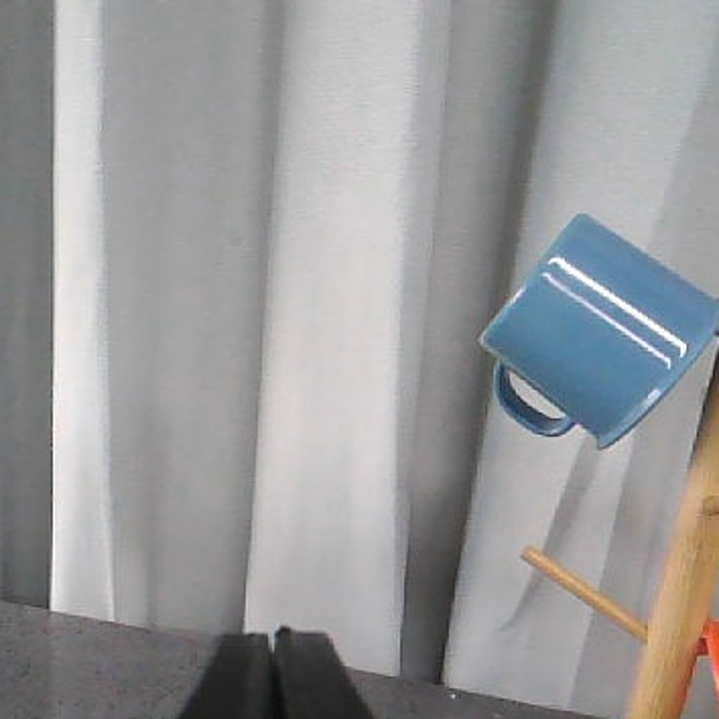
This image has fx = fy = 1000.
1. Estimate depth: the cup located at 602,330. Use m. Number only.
0.372
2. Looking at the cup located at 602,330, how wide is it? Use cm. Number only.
6.6
